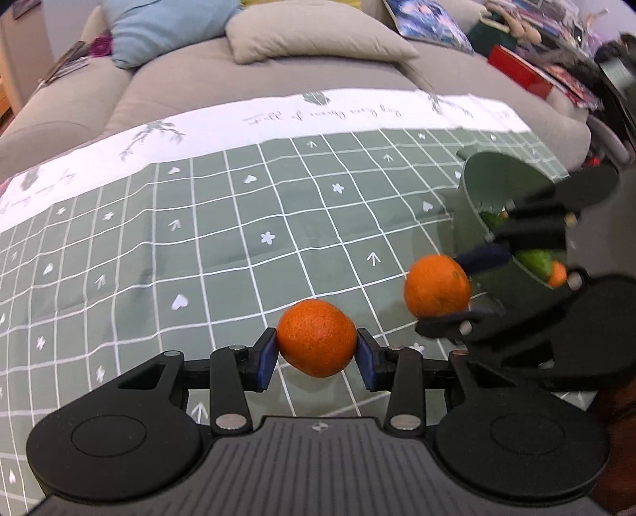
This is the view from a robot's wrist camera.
Q1. Between the beige cushion at (313, 29) and the dark green bowl at (482, 174), which is at greater depth?
A1. the beige cushion

Q2. Please tell me whether the beige sofa at (278, 79) or the point at (426, 288) is farther from the camera.
A2. the beige sofa at (278, 79)

Q3. Which one is closer up, the point at (426, 115) or the point at (477, 257)?
A3. the point at (477, 257)

Q4. depth check: the point at (292, 68) vs the green checked cloth at (238, 222), which is farther
A4. the point at (292, 68)

Q5. Can you tell how far the point at (286, 188) is from the camera?
A5. roughly 33.1 cm

